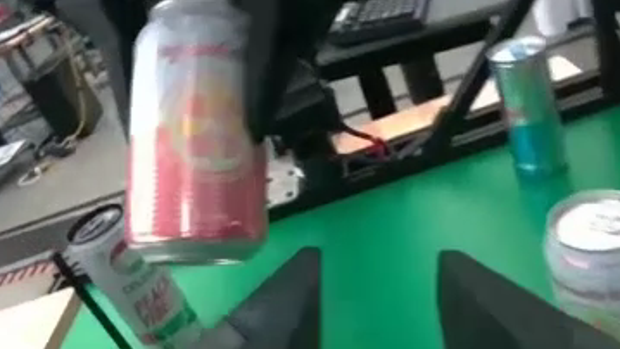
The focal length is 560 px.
**Question:** Please report the distance between the lens and the surface at (140, 287).
**Answer:** 495 mm.

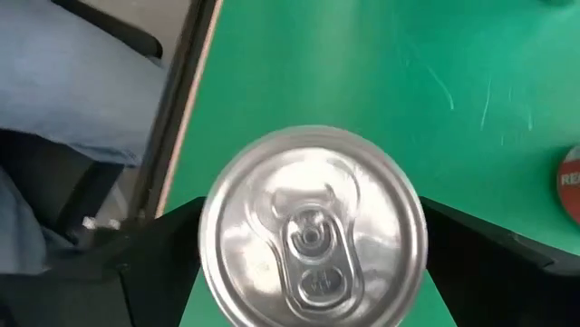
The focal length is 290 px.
**Question:** Please report the distance between the lens and the surface at (388, 46).
**Answer:** 213 mm.

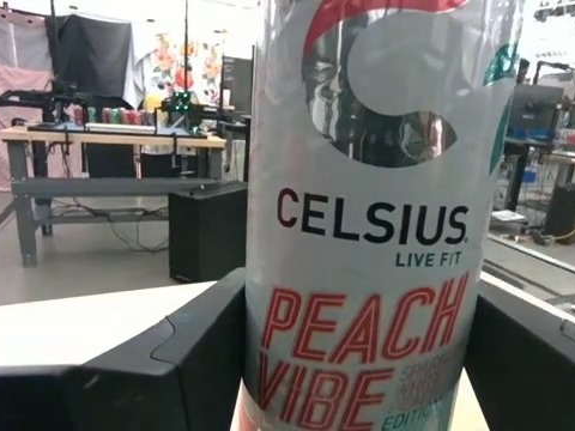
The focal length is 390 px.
**Question:** Please report the distance between the lens and the surface at (554, 72).
**Answer:** 4384 mm.

